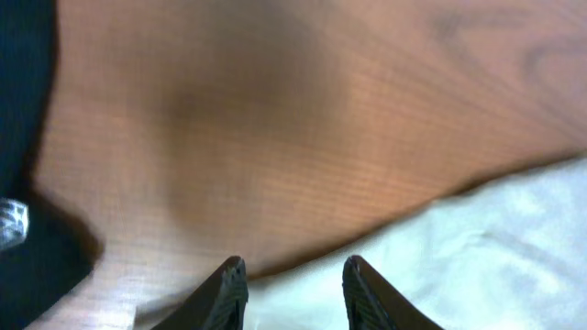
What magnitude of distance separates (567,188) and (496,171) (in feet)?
0.277

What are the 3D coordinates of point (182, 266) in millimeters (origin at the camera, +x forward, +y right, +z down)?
(158, -60, 54)

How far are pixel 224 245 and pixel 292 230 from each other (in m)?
0.040

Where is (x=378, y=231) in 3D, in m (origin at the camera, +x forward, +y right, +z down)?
(0.197, 0.054, 0.044)

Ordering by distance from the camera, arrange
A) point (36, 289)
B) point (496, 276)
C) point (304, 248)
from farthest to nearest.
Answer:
point (496, 276) → point (304, 248) → point (36, 289)

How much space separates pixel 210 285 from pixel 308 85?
13.8cm

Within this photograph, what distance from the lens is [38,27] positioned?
0.131 meters

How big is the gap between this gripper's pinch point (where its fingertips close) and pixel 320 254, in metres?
0.092

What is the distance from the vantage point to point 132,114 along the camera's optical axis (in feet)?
0.497

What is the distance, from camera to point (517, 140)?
0.785ft

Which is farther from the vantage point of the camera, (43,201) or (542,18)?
(542,18)

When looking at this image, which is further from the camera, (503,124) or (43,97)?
(503,124)

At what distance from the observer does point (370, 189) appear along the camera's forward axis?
195 millimetres

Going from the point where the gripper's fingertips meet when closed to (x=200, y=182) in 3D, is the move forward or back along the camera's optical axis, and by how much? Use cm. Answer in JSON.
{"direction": "forward", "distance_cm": 6.6}

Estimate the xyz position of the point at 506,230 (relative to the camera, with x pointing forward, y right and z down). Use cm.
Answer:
(23.4, 16.7, 5.1)

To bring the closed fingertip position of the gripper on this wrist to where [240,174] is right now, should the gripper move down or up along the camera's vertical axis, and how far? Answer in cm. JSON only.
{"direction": "up", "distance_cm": 2.9}

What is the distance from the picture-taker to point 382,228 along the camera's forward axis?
19.8cm

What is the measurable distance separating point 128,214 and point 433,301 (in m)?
0.205

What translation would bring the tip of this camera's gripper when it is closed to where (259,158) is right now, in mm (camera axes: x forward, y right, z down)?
(77, -20, -38)

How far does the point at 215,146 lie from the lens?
164mm

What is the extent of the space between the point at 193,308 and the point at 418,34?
0.220 metres

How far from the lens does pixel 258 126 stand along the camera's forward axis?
172mm

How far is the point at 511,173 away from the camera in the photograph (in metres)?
0.237

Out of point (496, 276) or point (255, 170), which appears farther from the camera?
point (496, 276)

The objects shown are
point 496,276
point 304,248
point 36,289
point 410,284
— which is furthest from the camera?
point 496,276

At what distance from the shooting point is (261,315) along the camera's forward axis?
0.171m
